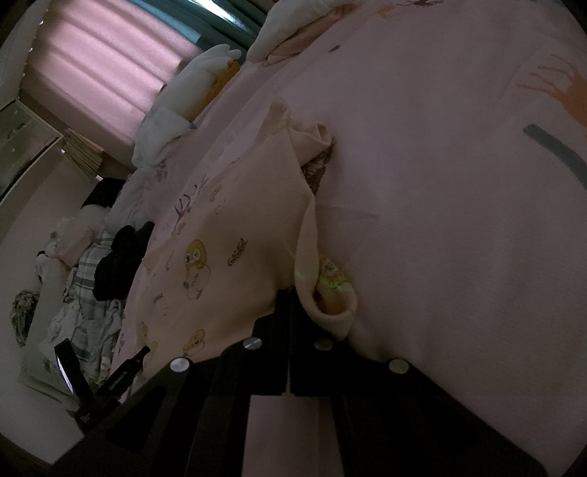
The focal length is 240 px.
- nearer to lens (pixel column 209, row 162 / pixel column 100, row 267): pixel column 209, row 162
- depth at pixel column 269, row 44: 38.3 cm
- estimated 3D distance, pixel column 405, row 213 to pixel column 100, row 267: 94.3 cm
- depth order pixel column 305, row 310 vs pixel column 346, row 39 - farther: pixel column 346, row 39
